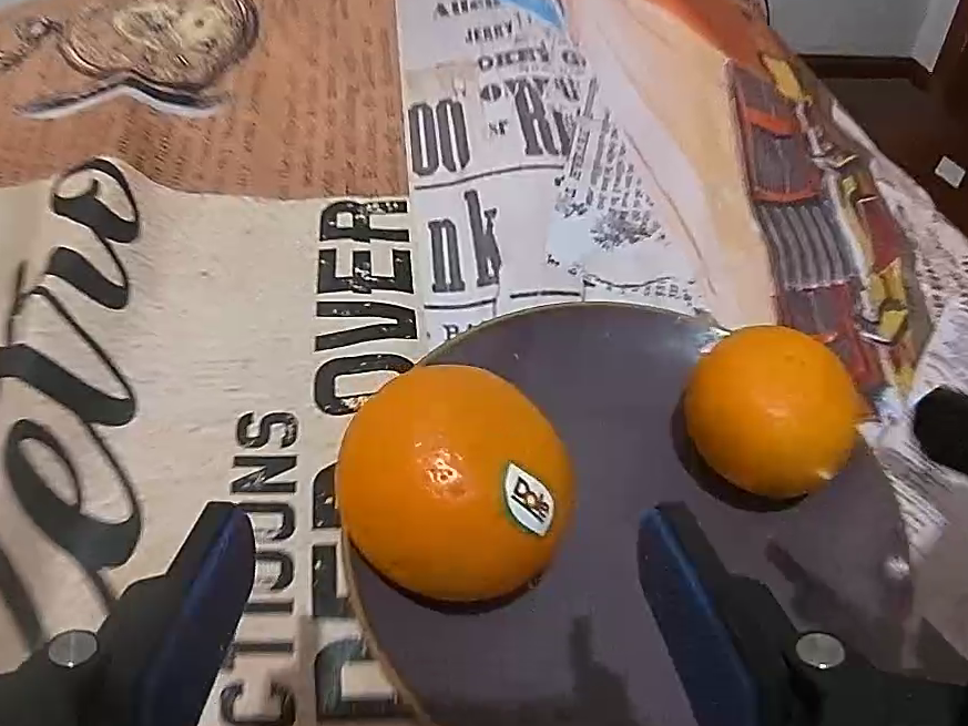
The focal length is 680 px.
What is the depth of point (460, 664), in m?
0.176
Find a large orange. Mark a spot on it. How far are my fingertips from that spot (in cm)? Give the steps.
Where the fingertips would meet: at (449, 514), depth ≈ 13.1 cm
Large orange: at (457, 500), depth ≈ 16.5 cm
Ahead = object depth - fingertip depth = 16.5 - 13.1 = 3.4 cm
Right of the fingertips ≈ 0.2 cm
Down from the fingertips ≈ 0.6 cm
Total distance = sqrt(ahead^2 + right^2 + down^2) = sqrt(3.4^2 + 0.2^2 + 0.6^2) = 3.5 cm
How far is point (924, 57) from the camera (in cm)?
165.0
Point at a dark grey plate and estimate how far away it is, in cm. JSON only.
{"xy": [556, 685], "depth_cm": 17.9}
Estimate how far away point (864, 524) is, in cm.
20.8
